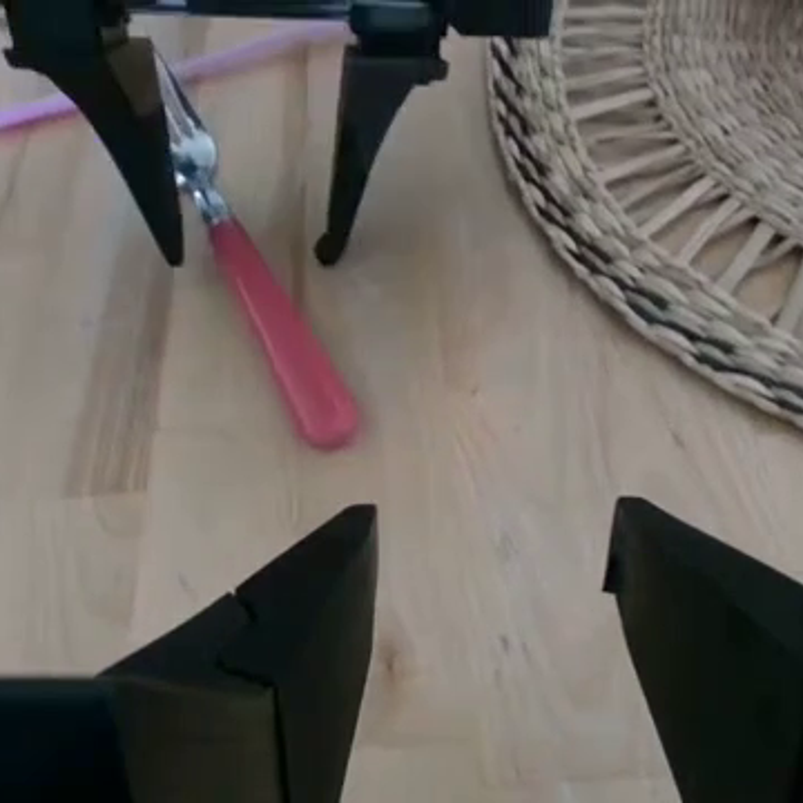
After rotating the image 180 degrees, would the pink straw be shown lower than the orange handle? Answer: yes
If I poke the pink straw on its left side, will it slide toward the centre of the photo? Answer: yes
